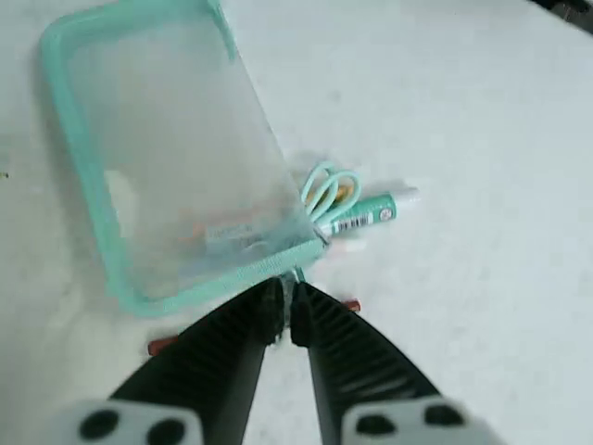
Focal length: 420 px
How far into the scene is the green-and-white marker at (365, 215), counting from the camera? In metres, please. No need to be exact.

roughly 0.30m

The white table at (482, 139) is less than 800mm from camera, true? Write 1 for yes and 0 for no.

1

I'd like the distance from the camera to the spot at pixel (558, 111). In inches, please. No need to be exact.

roughly 14in

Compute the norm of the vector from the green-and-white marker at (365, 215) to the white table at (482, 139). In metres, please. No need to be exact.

roughly 0.12m

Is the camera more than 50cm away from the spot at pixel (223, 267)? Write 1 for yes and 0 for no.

0

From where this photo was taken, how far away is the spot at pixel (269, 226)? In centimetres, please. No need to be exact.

roughly 30cm

